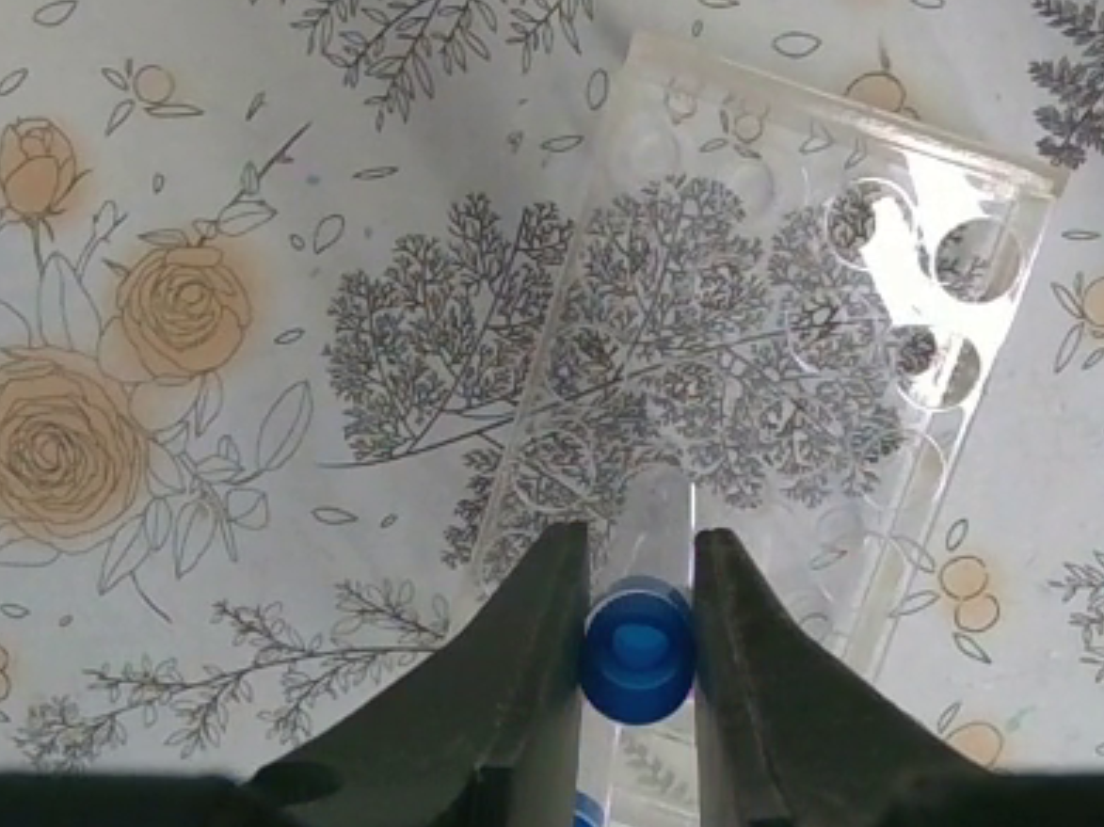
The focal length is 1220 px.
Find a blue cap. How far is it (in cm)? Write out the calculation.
Pixel: (642, 639)
Edges: (636, 577), (636, 723)
Size in the image = 723 - 577 = 146 px
Physical size ≈ 1.5 cm
Distance from the camera = focal length × physical size / size in the image = 1220 × 1.5 / 146 = 12.5 cm
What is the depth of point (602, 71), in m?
0.232
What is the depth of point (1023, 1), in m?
0.227
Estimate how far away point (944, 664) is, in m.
0.247
